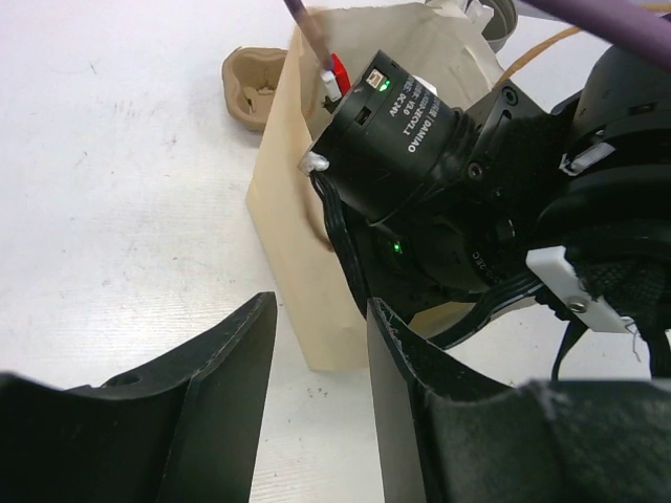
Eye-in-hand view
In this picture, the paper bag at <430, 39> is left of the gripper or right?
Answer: I'm going with right.
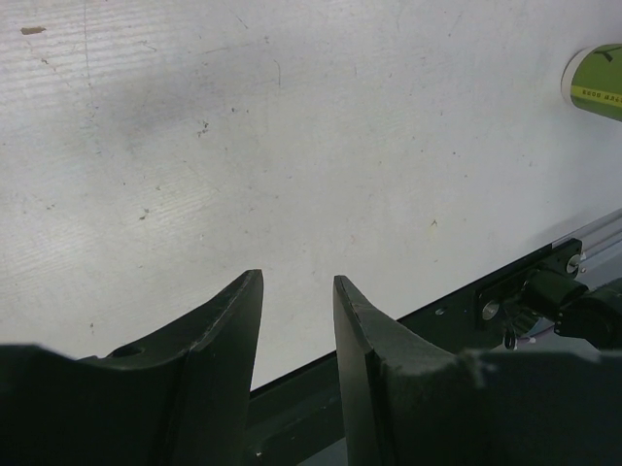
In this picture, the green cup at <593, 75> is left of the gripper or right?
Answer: I'm going with right.
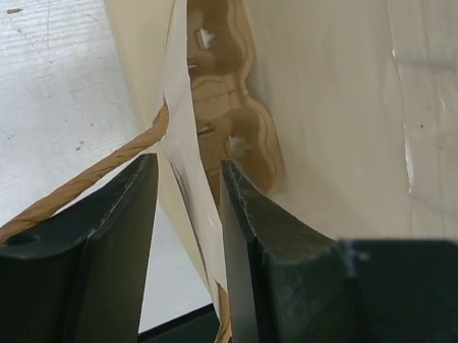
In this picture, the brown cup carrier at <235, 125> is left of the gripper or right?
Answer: I'm going with right.
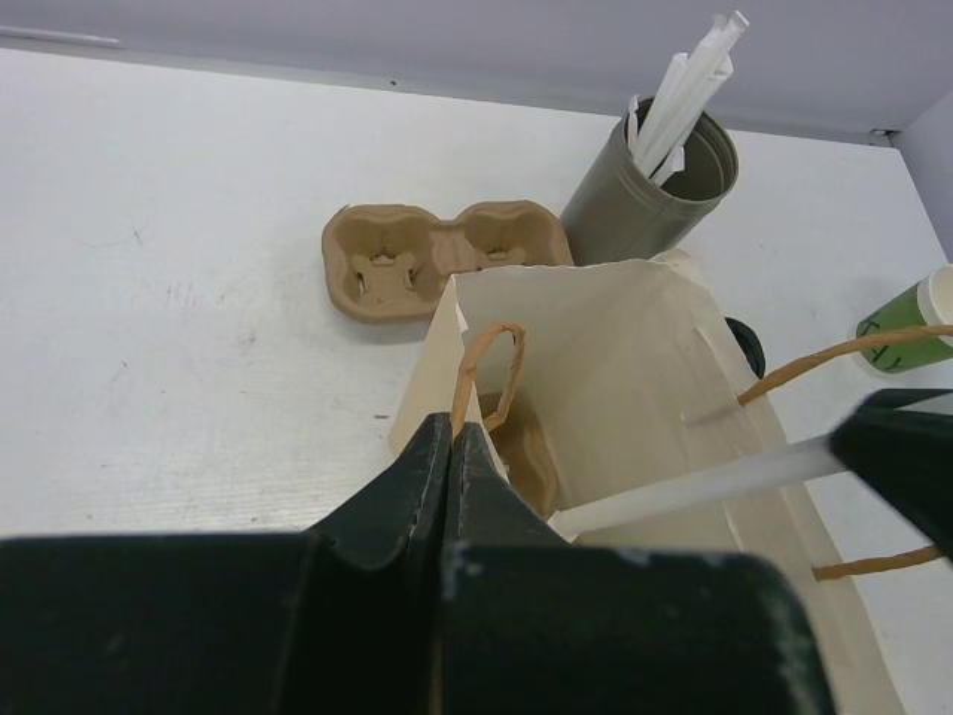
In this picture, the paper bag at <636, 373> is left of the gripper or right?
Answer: I'm going with right.
